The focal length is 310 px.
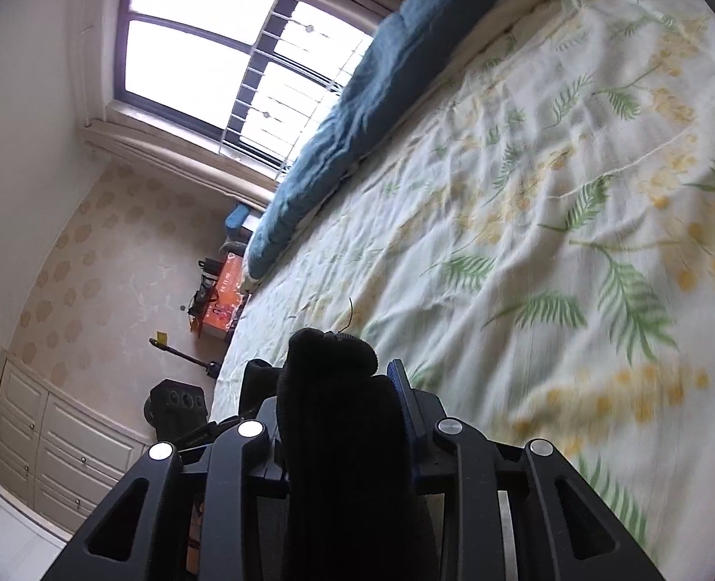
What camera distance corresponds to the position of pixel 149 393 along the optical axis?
5.576 feet

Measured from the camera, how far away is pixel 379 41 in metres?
0.446

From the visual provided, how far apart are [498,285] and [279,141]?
1.906 metres

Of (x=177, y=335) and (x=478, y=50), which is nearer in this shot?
(x=478, y=50)

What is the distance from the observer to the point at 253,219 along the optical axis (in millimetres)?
1957

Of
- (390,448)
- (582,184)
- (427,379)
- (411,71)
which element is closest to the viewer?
(390,448)

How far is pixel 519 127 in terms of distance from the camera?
0.198 m

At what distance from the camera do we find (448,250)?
0.739 feet

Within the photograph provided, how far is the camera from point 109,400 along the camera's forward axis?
5.001 feet

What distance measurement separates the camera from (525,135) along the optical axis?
0.190 metres

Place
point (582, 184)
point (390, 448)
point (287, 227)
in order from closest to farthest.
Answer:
point (390, 448) < point (582, 184) < point (287, 227)

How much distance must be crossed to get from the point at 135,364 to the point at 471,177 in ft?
7.551

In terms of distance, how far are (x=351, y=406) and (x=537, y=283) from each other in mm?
117

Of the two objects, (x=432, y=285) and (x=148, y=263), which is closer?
(x=432, y=285)

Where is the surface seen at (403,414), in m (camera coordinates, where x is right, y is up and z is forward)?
(0.014, -0.037, 0.087)

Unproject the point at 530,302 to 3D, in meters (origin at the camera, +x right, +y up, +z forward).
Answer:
(0.089, -0.006, 0.141)

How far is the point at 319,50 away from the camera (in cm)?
113.2

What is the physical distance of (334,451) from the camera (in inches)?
3.02

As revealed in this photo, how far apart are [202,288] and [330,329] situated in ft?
5.733

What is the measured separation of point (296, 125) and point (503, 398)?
72.00 inches

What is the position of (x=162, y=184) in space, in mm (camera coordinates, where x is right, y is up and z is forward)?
(-1645, 906, 2116)

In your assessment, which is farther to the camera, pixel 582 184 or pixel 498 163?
pixel 498 163

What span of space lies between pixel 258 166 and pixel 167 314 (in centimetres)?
123.6
